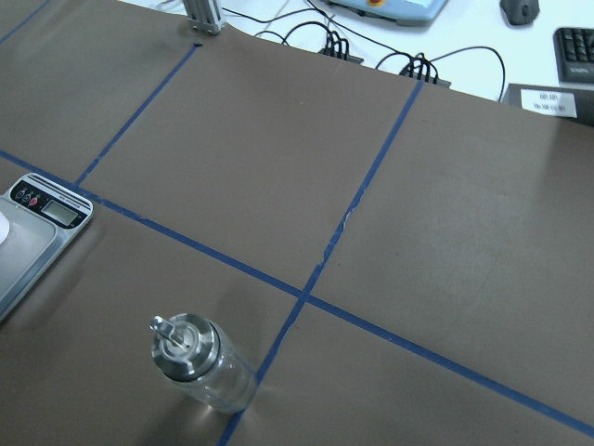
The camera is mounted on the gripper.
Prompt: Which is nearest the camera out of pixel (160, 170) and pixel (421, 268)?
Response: pixel (421, 268)

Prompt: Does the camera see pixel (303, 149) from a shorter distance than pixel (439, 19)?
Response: yes

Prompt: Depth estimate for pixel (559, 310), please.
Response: 488 millimeters

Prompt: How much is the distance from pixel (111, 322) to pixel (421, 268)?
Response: 390 millimeters

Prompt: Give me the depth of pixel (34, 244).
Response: 562 millimeters

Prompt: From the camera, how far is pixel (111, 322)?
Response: 534 millimeters

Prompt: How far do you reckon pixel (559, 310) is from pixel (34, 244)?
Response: 651 millimeters

